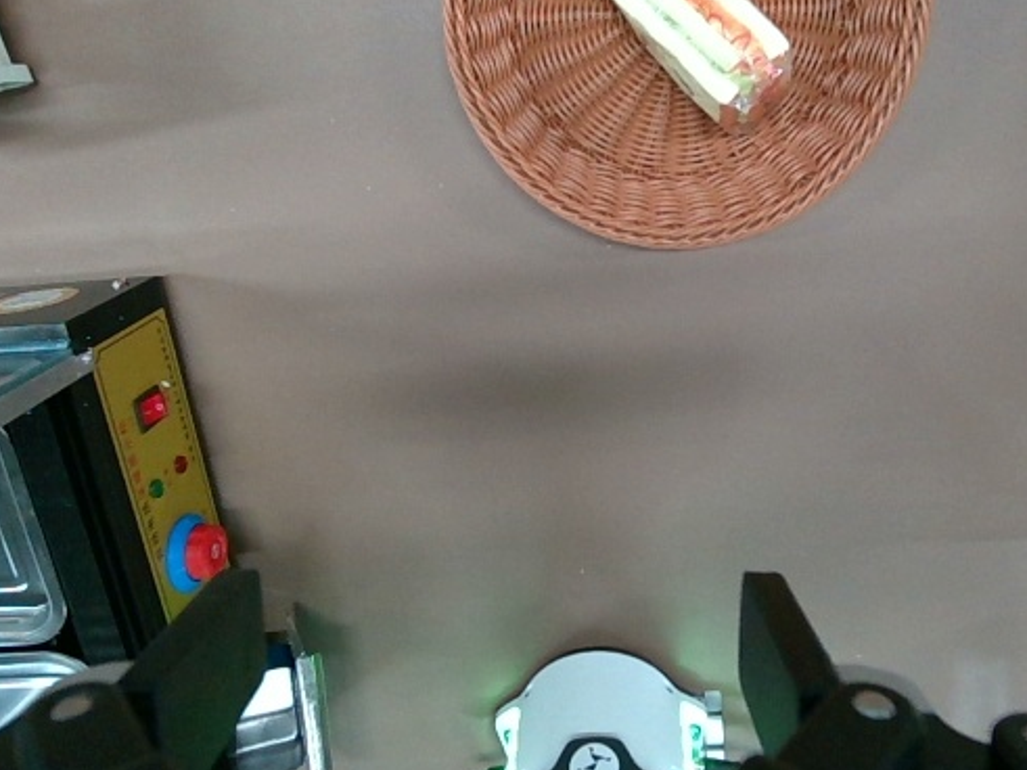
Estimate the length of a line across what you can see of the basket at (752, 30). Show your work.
Actual size ≈ 28.9 cm
Edge pixels: (446, 30), (925, 30)
Apparent size = 925 − 446 = 479 px
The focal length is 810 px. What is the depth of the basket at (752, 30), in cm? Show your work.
Distance = focal length × actual size / apparent size = 810 × 28.9 / 479 = 48.9 cm
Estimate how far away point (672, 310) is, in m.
0.61
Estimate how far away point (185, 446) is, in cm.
62.6
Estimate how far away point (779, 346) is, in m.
0.61
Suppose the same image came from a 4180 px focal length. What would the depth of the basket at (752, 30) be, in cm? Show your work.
Distance = focal length × actual size / apparent size = 4180 × 28.9 / 479 = 252.2 cm
